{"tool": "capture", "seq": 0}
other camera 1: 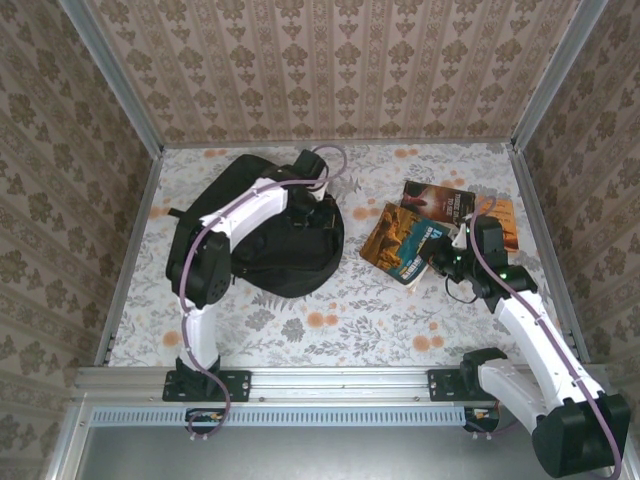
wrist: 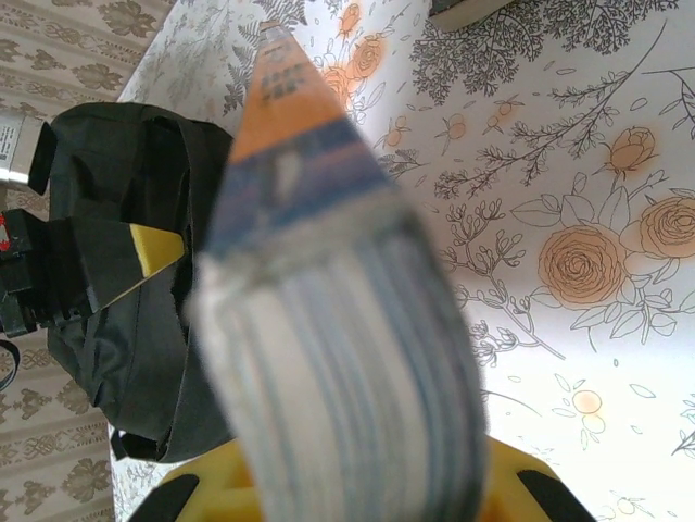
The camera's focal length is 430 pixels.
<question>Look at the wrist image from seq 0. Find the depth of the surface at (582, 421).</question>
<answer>20.3 centimeters</answer>
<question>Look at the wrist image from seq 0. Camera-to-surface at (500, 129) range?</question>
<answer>23.3 centimeters</answer>
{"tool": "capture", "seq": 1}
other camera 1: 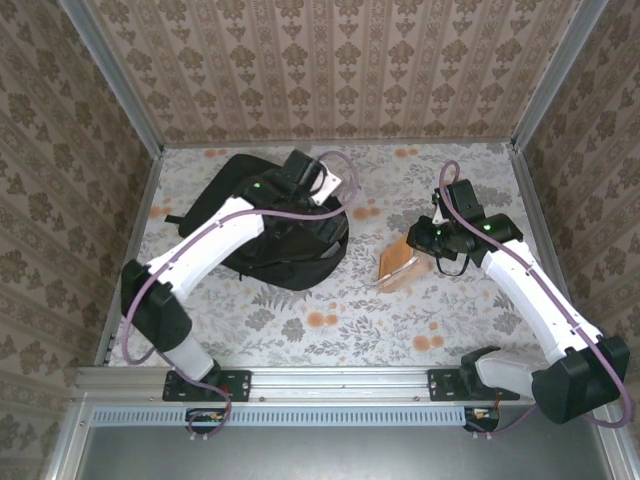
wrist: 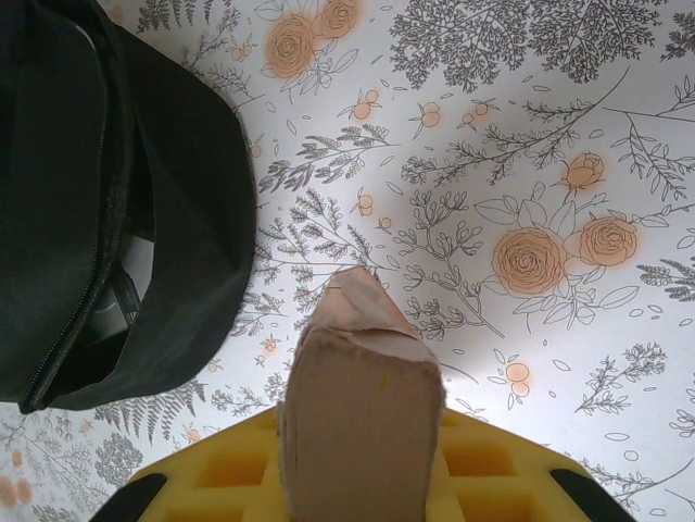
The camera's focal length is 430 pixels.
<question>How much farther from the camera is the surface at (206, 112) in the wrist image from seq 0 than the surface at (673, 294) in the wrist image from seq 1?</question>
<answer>25.4 centimeters</answer>
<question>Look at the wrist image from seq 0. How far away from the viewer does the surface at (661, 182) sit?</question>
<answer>18.2 centimeters</answer>
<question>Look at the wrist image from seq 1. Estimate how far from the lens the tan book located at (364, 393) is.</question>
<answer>4.9 centimeters</answer>
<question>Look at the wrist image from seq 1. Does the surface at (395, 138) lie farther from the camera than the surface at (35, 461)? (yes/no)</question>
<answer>No</answer>
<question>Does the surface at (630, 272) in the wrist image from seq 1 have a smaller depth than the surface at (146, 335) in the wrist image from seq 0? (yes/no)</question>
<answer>Yes</answer>
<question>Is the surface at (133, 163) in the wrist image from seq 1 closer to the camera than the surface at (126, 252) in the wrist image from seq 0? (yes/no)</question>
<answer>Yes</answer>
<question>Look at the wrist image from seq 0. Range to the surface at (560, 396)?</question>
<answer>21.0 centimeters</answer>
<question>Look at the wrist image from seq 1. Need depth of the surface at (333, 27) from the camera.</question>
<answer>28.8 centimeters</answer>
